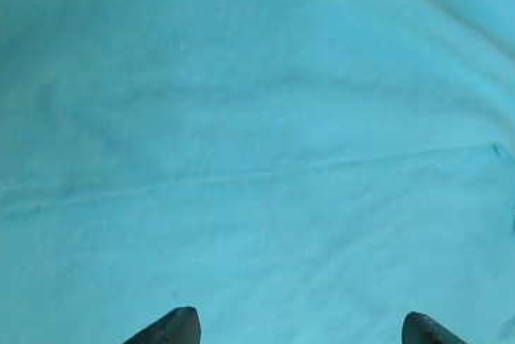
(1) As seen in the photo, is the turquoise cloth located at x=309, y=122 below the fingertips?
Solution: no
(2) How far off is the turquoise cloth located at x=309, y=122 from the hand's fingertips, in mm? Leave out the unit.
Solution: 127
